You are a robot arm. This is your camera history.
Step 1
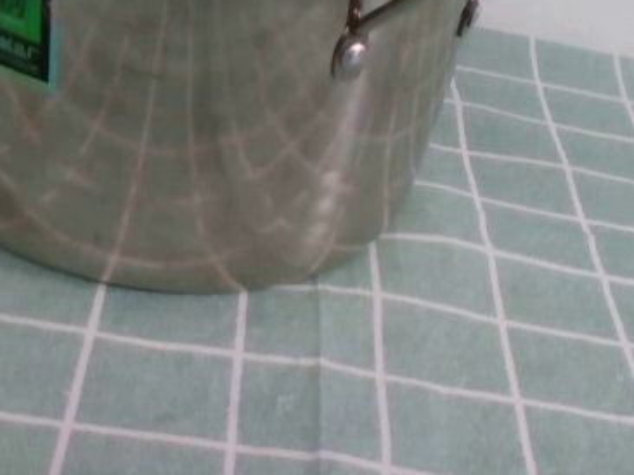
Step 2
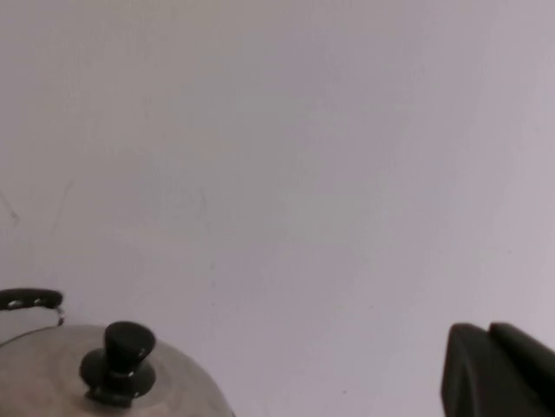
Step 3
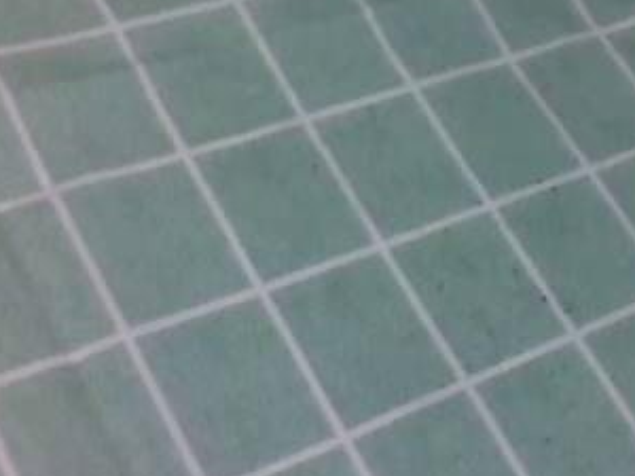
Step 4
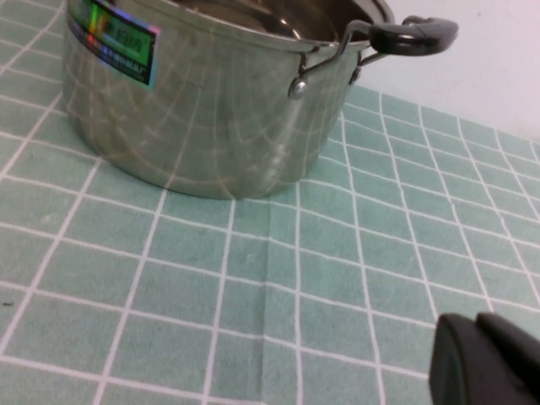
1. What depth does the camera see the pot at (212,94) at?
30.7 cm
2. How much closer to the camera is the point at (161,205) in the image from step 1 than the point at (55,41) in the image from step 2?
11.6 cm
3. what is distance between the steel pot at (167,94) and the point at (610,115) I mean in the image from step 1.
30.6 cm
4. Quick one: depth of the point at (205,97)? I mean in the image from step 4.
30.8 cm
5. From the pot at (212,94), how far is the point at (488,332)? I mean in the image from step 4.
23.7 cm
